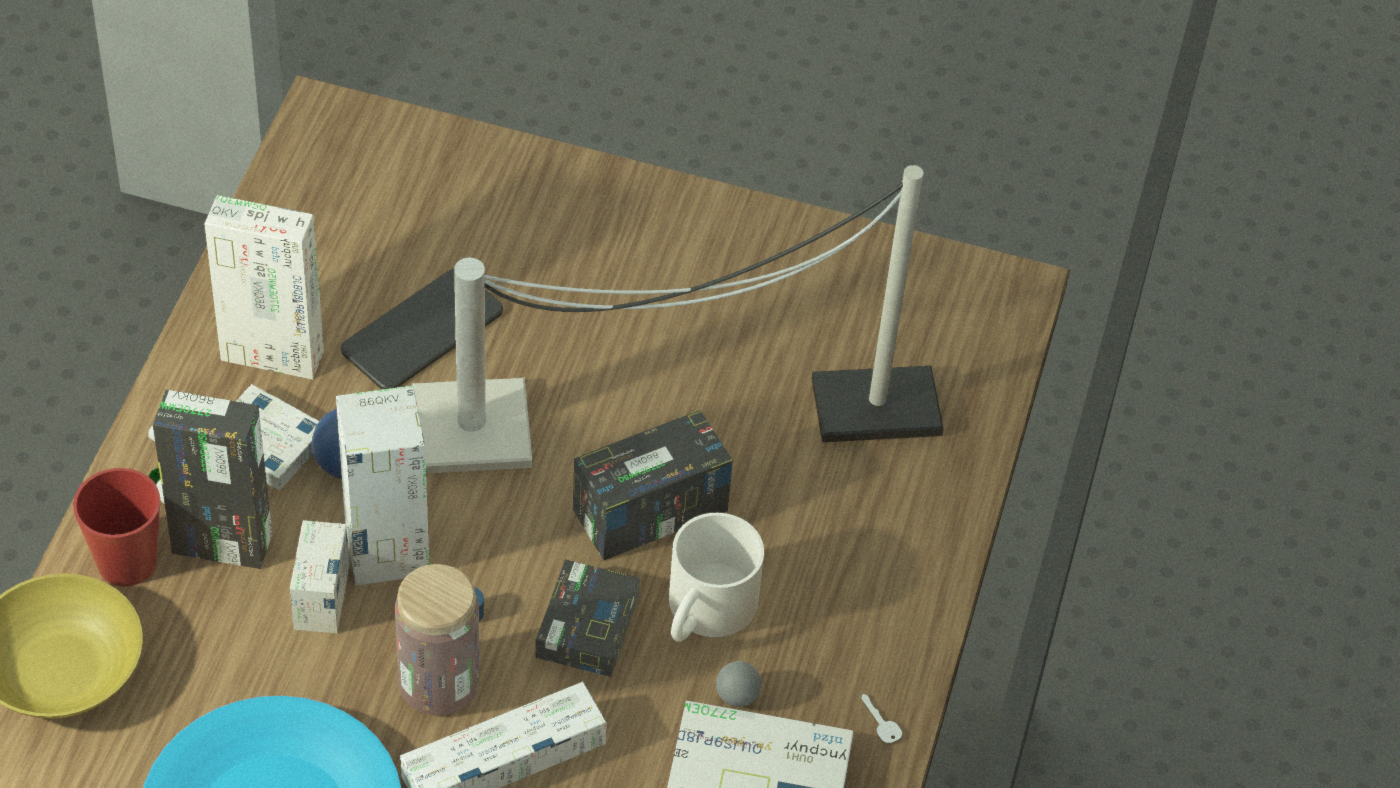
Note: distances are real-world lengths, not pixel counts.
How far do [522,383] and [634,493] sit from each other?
0.213 meters

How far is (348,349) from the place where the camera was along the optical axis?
2.862m

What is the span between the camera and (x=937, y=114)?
419.5 centimetres

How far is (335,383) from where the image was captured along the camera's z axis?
9.339 ft

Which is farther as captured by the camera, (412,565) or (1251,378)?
(1251,378)

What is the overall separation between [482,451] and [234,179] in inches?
49.74

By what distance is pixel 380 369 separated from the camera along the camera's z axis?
2.849 meters

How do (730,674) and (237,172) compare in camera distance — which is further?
(237,172)

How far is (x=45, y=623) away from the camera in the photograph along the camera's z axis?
265.4cm

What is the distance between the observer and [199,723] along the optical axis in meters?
2.581

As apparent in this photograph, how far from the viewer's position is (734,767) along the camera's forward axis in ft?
8.479

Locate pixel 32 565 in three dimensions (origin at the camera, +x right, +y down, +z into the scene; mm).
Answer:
(-812, 209, 3651)

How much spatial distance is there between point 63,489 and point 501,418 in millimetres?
1097

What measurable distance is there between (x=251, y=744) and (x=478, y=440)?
0.377 metres

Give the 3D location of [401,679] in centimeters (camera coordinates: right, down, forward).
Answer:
(-25.9, 24.8, 260.8)

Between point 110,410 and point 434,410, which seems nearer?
point 434,410

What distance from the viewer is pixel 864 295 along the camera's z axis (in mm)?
2947
